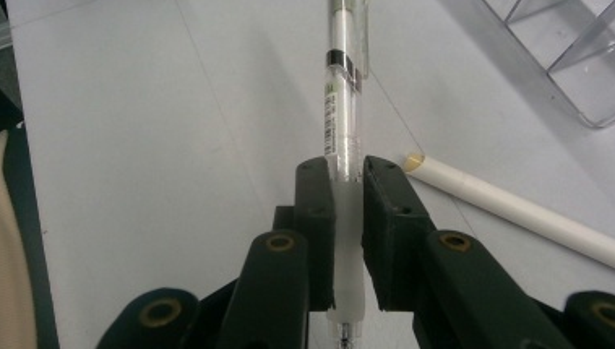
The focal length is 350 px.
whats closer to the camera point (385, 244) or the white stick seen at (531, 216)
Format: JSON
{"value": "point (385, 244)"}
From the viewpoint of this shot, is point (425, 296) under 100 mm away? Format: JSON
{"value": true}
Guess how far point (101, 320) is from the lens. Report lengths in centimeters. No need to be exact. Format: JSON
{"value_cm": 17}
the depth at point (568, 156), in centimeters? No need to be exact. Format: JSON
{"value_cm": 19}
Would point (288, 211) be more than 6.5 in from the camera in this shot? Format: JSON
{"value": false}
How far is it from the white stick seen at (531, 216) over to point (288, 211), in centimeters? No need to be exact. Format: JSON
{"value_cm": 14}
